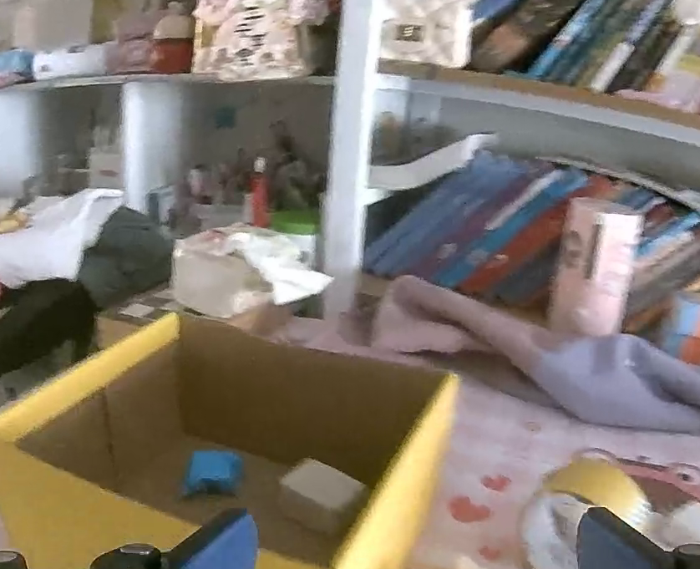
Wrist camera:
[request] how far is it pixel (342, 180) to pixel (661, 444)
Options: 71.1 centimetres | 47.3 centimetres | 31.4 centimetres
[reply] 47.3 centimetres
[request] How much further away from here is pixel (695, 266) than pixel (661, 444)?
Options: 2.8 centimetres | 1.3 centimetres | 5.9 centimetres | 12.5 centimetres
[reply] 12.5 centimetres
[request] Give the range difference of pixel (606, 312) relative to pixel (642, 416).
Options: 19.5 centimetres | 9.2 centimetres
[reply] 9.2 centimetres
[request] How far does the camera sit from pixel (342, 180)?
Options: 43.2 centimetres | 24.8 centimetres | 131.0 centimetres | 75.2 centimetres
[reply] 75.2 centimetres
